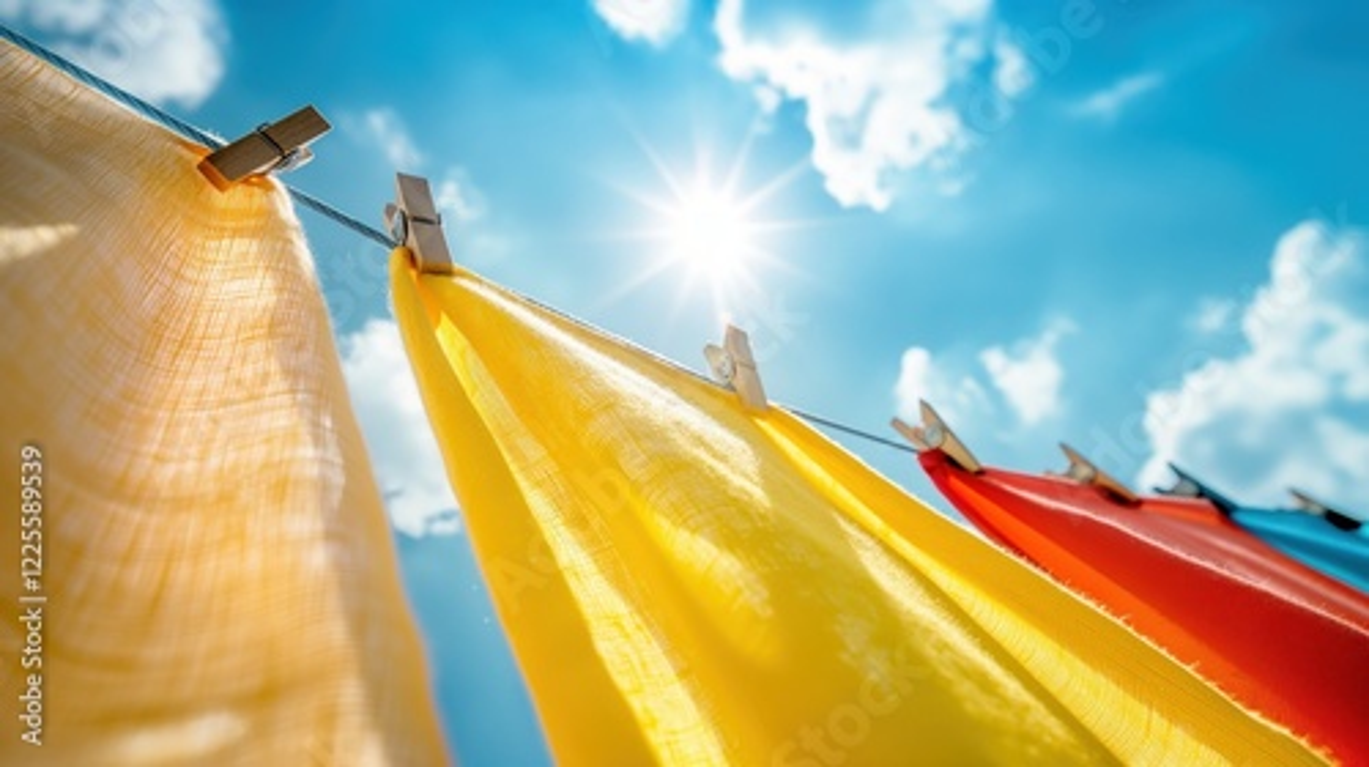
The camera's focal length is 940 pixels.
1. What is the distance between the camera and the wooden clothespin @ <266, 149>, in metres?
around 0.445 m
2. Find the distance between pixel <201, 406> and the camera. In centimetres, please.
around 34.8 cm
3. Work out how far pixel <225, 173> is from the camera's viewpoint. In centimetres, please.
around 43.8 cm
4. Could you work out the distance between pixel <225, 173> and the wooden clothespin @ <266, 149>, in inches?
around 0.9 in
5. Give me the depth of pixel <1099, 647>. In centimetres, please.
around 44.4 cm
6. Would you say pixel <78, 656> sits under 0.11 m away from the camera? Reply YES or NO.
NO
